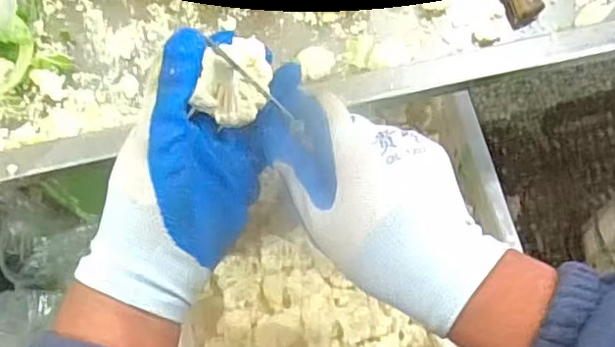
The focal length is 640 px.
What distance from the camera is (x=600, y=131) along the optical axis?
1011mm

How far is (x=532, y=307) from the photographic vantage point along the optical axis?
0.311 m

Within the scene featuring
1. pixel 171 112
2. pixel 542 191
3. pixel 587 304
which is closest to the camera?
pixel 587 304

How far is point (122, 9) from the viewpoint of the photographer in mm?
634

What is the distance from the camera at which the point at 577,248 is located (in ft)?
3.002

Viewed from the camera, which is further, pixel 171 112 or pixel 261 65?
pixel 261 65

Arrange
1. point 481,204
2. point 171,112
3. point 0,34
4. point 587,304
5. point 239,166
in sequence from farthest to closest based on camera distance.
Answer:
point 481,204 > point 0,34 > point 239,166 > point 171,112 > point 587,304

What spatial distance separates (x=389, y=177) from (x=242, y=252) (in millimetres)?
390

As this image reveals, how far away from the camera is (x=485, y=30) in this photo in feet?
1.959

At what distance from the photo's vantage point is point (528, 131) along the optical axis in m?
1.012

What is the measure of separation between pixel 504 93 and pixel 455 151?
0.353m

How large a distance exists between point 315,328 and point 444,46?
0.296 metres

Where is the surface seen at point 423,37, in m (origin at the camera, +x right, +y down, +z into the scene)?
(0.107, -0.125, 0.591)

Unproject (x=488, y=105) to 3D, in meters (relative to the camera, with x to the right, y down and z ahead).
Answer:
(0.290, -0.109, 1.031)

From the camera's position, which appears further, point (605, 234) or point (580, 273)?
point (605, 234)

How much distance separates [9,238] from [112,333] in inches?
23.12

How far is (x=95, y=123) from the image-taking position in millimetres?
570

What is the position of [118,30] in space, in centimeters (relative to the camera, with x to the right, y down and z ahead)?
(-18.3, -13.8, 62.2)

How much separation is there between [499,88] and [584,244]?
0.941 ft

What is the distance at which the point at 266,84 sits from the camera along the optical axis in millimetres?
404

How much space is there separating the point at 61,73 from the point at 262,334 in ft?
1.038

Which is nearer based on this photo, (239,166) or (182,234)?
(182,234)

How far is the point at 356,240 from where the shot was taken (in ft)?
1.107
